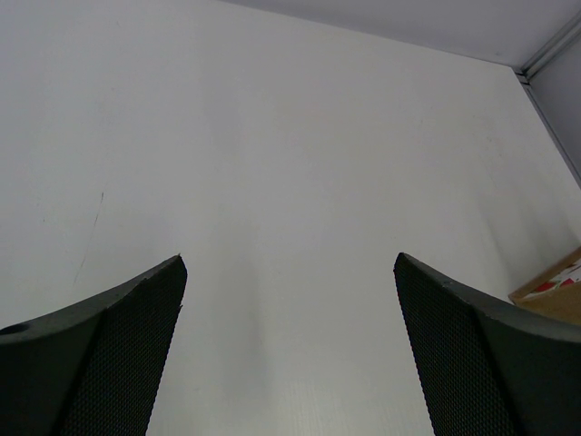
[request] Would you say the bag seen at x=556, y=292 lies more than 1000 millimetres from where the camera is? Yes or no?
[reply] no
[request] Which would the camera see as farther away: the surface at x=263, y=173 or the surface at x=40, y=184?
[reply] the surface at x=263, y=173
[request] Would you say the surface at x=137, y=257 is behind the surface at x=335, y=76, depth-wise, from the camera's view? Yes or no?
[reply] no
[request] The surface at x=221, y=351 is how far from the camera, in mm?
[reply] 332 millimetres
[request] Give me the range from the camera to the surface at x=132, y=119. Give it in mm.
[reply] 413 millimetres
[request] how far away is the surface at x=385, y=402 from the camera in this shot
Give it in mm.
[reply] 359 millimetres
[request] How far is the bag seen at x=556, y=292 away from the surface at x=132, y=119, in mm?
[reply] 551 millimetres
